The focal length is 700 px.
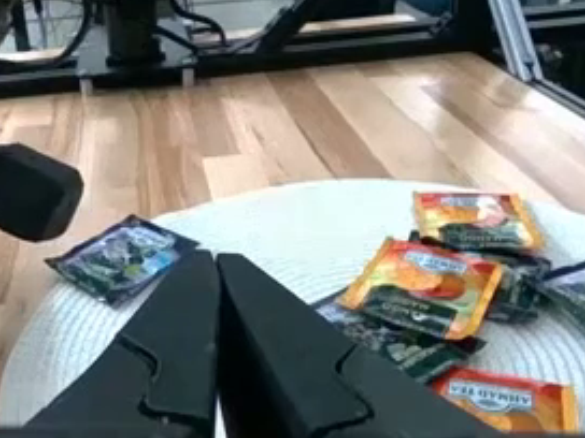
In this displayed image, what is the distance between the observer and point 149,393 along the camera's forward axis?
0.062 m

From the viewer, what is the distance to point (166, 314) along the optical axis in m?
0.080

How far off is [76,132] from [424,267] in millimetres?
350

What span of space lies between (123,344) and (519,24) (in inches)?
27.86

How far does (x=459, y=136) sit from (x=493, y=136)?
0.025m

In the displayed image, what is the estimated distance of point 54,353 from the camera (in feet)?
1.129

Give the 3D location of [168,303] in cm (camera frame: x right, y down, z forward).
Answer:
(-1.5, 1.0, 8.3)

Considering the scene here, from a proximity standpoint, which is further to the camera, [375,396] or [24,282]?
[24,282]

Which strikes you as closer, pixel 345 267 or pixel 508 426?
pixel 508 426

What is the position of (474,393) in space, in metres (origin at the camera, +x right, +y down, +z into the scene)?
(0.075, 0.074, 0.322)

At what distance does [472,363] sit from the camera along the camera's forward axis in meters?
0.345

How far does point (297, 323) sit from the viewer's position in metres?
0.080

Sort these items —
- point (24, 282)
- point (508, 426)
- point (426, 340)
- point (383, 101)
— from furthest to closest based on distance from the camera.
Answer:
point (383, 101) → point (24, 282) → point (426, 340) → point (508, 426)

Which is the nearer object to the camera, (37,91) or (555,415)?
(555,415)

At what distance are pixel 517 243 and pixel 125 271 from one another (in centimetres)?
22.5

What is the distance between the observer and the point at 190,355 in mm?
70

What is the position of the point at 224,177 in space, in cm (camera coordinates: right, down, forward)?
(-5.2, -3.1, 52.1)

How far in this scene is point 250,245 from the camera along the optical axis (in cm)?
43.4

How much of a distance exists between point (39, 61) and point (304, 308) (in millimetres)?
681

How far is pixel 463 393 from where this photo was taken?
0.322m

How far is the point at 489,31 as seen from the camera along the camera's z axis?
30.25 inches

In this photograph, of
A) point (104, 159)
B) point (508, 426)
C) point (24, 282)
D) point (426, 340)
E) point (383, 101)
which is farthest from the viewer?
point (383, 101)

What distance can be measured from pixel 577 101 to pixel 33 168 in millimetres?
502
